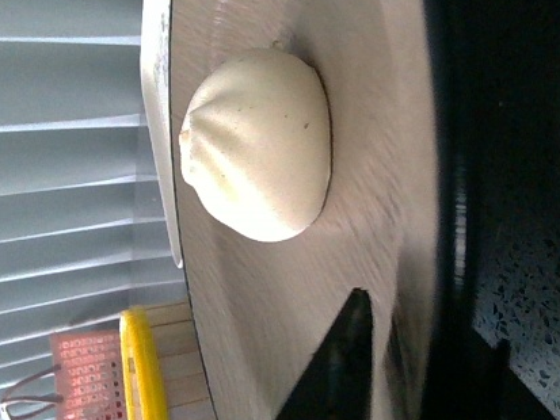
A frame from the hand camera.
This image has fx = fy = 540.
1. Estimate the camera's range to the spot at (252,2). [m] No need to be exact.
Close to 0.19 m.
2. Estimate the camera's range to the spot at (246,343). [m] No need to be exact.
Close to 0.21 m.
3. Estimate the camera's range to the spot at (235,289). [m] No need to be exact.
Close to 0.22 m.
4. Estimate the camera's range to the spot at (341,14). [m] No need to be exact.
Close to 0.14 m.
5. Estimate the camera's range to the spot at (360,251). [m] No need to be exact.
Close to 0.14 m.
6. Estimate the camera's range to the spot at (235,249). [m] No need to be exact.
Close to 0.22 m.
